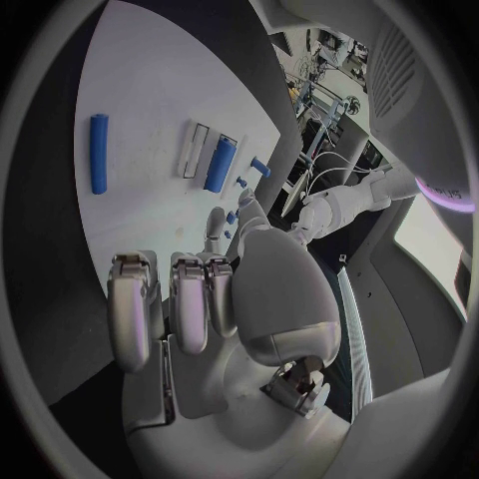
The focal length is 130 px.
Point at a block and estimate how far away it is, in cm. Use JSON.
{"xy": [221, 165], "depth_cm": 16.4}
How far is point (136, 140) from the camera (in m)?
0.088
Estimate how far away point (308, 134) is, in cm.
160.7
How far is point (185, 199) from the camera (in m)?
0.186
